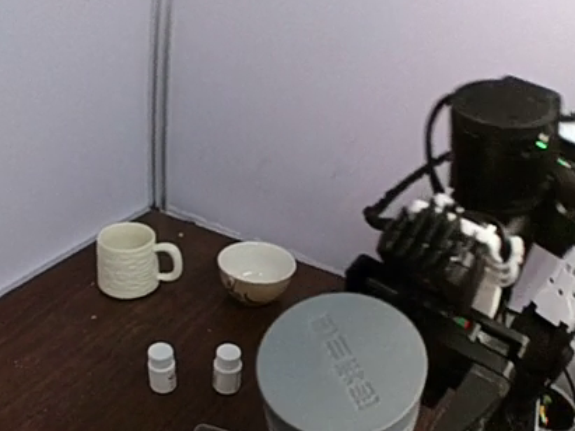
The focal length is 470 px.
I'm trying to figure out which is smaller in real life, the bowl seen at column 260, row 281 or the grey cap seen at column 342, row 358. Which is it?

The grey cap

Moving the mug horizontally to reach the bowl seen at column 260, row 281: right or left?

Right

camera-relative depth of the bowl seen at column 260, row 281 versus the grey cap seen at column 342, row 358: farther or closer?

Farther

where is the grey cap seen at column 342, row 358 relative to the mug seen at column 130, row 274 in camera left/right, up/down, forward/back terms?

Right: 24.2 cm, down: 0.4 cm and back: 54.2 cm

